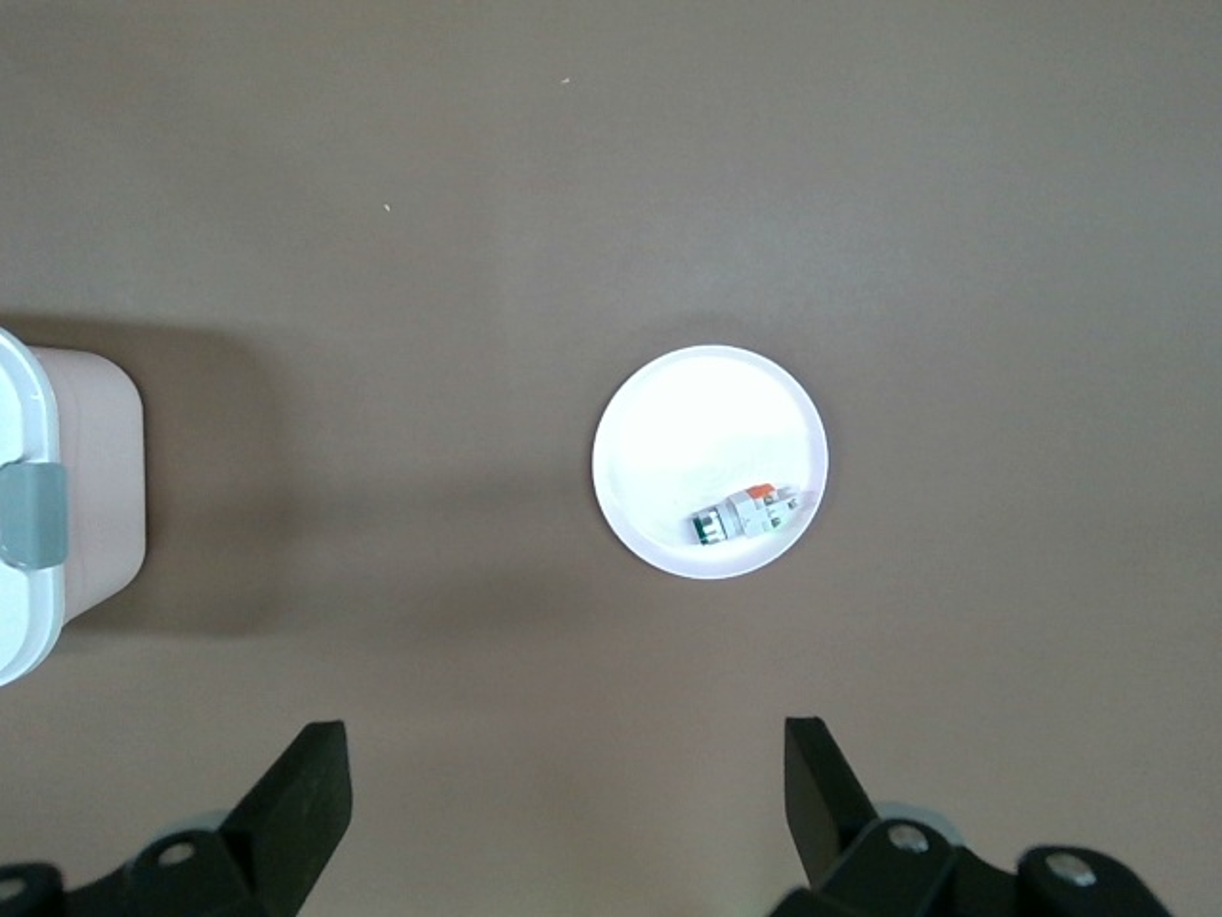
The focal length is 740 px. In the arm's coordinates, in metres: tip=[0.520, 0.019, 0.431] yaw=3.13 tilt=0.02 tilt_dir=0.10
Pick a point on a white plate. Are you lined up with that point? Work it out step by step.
White plate: pixel (711, 421)
Where the gripper would land: (610, 472)
Error right in the picture ≈ 0.082 m
Error up in the picture ≈ 0.040 m
Picture right, in the arm's axes = (cos(yaw), sin(yaw)) = (cos(3.13), sin(3.13)) = (-1.000, 0.012)
Picture up, in the arm's axes = (-sin(yaw), cos(yaw)) = (-0.012, -1.000)
Move = error right × picture right + error up × picture up = 0.082 × (-1.000, 0.012) + 0.040 × (-0.012, -1.000) = (-0.082, -0.039) m
Target = tip + move = (0.520, 0.019) + (-0.082, -0.039) = (0.438, -0.020) m
Length of the move = √((-0.082)² + (-0.039)²) = 0.091 m
Lined up (within 0.02 m)? 0.091 ≥ 0.02, so no
